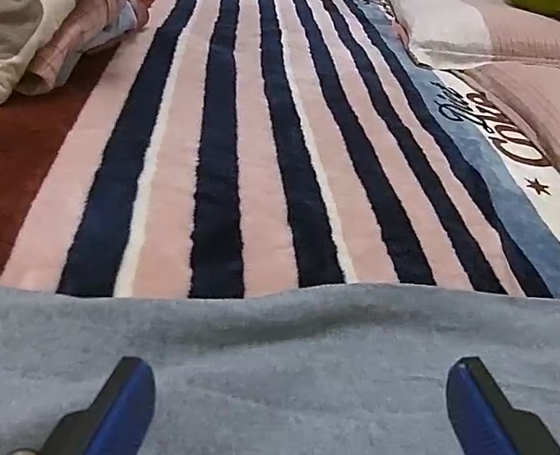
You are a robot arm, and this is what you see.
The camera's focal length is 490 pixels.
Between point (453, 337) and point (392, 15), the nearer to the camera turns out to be point (453, 337).
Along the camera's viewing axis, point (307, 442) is 189 millimeters out.
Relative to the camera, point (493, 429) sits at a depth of 83 millimeters.
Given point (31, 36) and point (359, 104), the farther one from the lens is point (359, 104).
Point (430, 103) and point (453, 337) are 463 millimeters apart.
